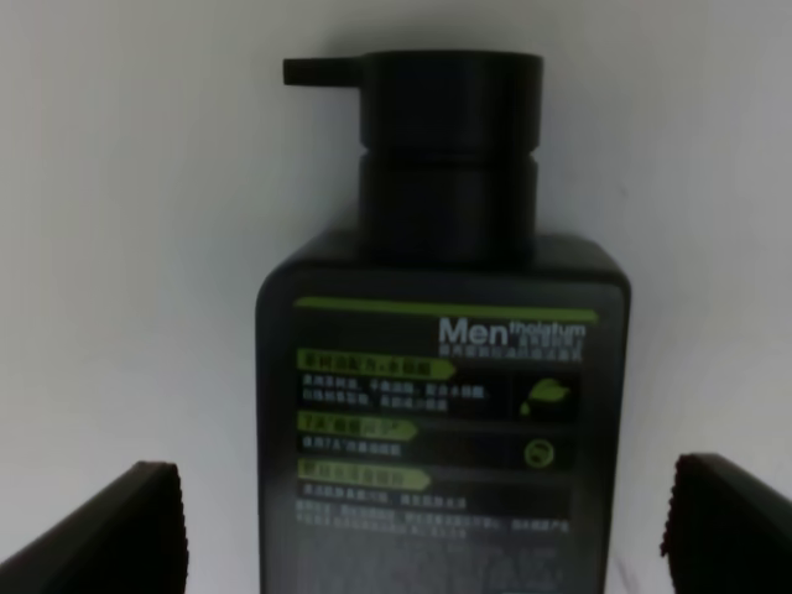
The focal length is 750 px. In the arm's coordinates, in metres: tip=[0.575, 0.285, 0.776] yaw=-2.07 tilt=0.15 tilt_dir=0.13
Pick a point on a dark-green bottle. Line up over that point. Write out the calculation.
Dark-green bottle: pixel (438, 408)
Going straight down, the gripper lands at: (425, 465)
Offset right in the image ≈ 0.002 m
Offset up in the image ≈ 0.010 m
Image right, in the arm's axes = (cos(yaw), sin(yaw)) = (cos(-2.07), sin(-2.07)) = (-0.479, -0.878)
Image up, in the arm's axes = (-sin(yaw), cos(yaw)) = (0.878, -0.479)
Move = offset right × image right + offset up × image up = 0.002 × (-0.479, -0.878) + 0.010 × (0.878, -0.479) = (0.008, -0.007) m
New position = tip + move = (0.575, 0.285) + (0.008, -0.007) = (0.583, 0.278) m
Distance to move = √(0.008² + (-0.007)²) = 0.011 m
Lined up to begin with (within 0.02 m)? 0.011 < 0.02, so yes
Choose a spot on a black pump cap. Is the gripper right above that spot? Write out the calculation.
Black pump cap: pixel (448, 150)
Going straight down, the gripper lands at: (425, 465)
Offset right in the image ≈ 0.003 m
Offset up in the image ≈ 0.053 m
Image right, in the arm's axes = (cos(yaw), sin(yaw)) = (cos(-2.07), sin(-2.07)) = (-0.479, -0.878)
Image up, in the arm's axes = (-sin(yaw), cos(yaw)) = (0.878, -0.479)
Move = offset right × image right + offset up × image up = 0.003 × (-0.479, -0.878) + 0.053 × (0.878, -0.479) = (0.045, -0.028) m
New position = tip + move = (0.575, 0.285) + (0.045, -0.028) = (0.620, 0.257) m
Distance to move = √(0.045² + (-0.028)²) = 0.053 m
Lined up (within 0.02 m)? 0.053 ≥ 0.02, so no
